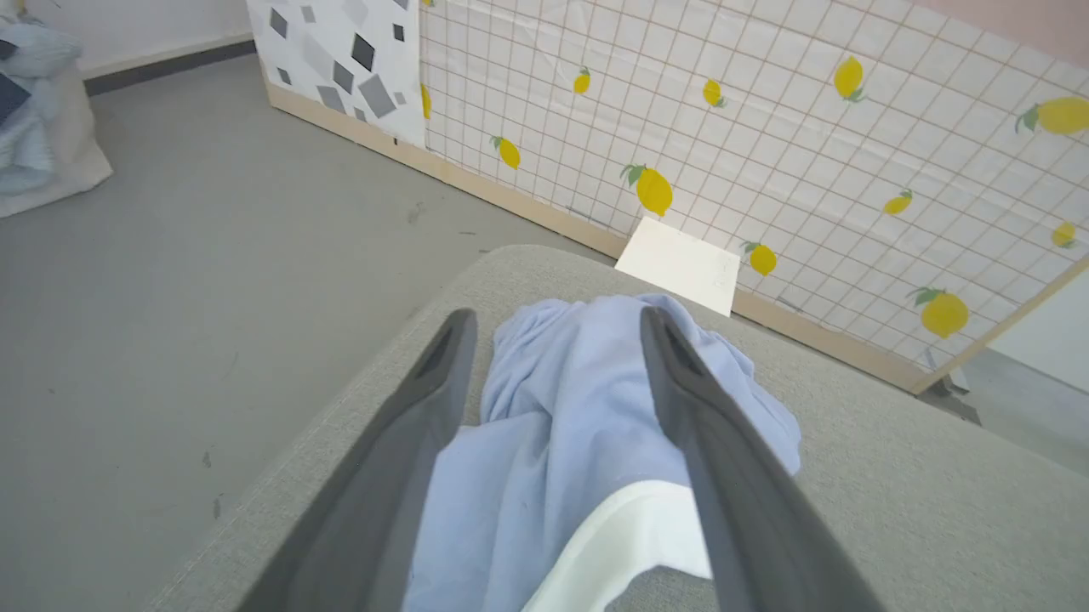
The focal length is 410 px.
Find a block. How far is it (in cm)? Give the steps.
Pixel: (681, 263)
Edge pixels: (629, 241), (735, 287)
Size in pixels = √((735 - 629)² + (287 - 241)²) = 116 px
True size ≈ 22.1 cm
Depth = focal length · true size / size in pixels = 410 · 22.1 / 116 = 78.1 cm
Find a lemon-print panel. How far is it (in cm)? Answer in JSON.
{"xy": [766, 127], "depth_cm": 70.4}
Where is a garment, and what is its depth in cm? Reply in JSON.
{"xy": [561, 409], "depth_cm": 20.7}
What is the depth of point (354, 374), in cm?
68.2
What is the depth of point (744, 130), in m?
0.720
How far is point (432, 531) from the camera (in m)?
0.197
